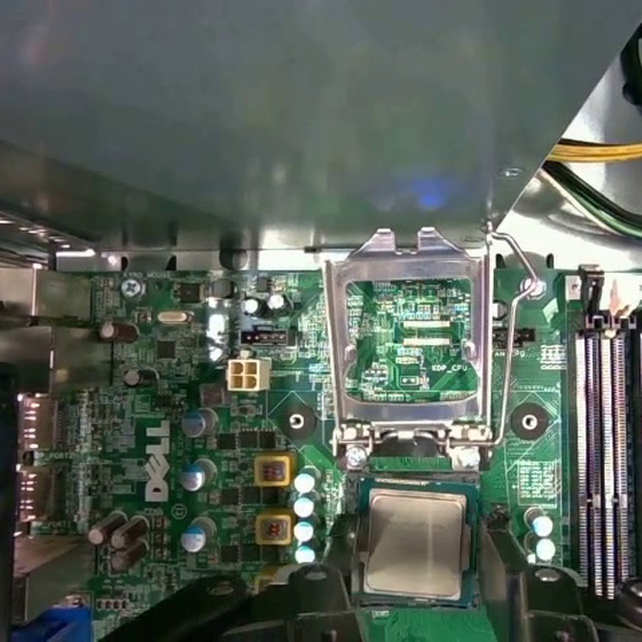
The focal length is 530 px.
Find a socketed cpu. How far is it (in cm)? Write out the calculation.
Pixel: (417, 542)
Edge pixels: (414, 605), (417, 479)
Size in the image = √((417 − 414)² + (605 − 479)²) = 126 px
Real size ≈ 3.9 cm
Depth = focal length × real size ÷ size in the image = 530 × 3.9 ÷ 126 = 16.4 cm
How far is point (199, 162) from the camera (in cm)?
10.2
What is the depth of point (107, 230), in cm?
15.8
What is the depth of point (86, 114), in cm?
8.2
